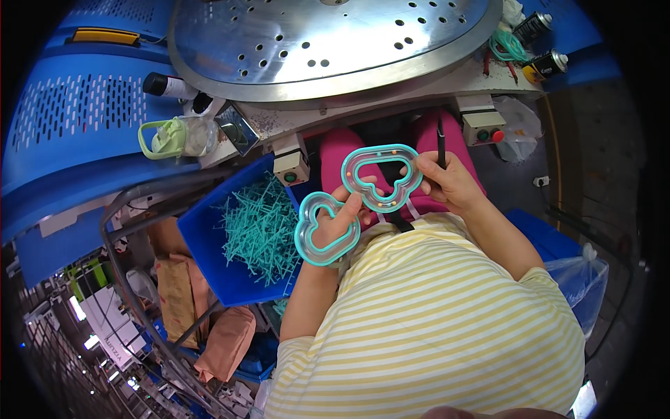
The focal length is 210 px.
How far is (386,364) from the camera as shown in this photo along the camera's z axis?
170 millimetres

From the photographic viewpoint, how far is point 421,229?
325 mm

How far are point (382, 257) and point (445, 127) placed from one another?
360 mm

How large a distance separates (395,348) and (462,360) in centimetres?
7.3

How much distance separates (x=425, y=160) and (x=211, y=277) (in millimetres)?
1196

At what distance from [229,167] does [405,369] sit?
189.1 cm

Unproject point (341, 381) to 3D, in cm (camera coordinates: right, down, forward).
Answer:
(1.6, 17.1, 17.2)

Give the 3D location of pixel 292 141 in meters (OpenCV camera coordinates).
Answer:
(-0.094, -0.211, 0.571)

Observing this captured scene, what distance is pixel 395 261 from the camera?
0.950ft

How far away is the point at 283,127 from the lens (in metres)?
0.510

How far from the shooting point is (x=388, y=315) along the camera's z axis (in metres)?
0.209

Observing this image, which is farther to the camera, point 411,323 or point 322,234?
point 322,234

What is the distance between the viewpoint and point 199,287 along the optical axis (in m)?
1.451

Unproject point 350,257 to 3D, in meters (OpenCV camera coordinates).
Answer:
(0.047, 0.078, 0.407)

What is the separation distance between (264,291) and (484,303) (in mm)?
1083

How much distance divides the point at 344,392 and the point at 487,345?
0.491ft

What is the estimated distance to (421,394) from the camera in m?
0.131

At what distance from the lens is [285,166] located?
56.7 cm

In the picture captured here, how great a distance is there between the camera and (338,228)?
0.985 feet
